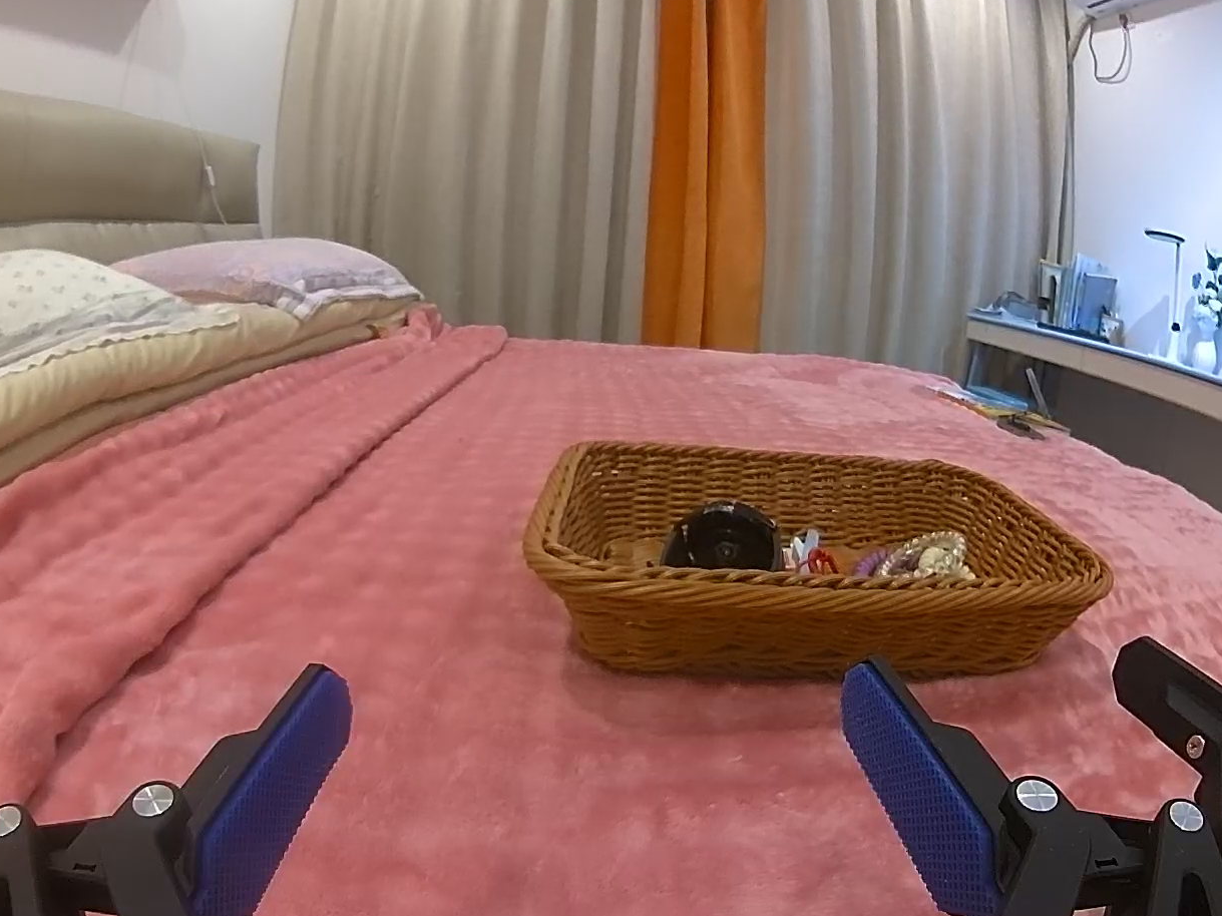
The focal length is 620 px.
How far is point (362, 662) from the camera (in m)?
0.26
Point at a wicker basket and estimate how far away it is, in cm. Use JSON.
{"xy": [809, 625], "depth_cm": 23.9}
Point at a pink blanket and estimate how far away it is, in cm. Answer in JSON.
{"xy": [548, 836], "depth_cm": 17.7}
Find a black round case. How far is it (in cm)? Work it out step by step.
Location: (719, 540)
Endpoints: (669, 534), (779, 536)
Span in pixels = sqrt((779 - 669)^2 + (536 - 534)^2) = 110 px
Actual span: about 5.5 cm
Distance = focal length * actual span / span in pixels = 620 * 5.5 / 110 = 31.0 cm
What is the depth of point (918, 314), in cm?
201.8
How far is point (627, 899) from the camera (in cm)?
15.4
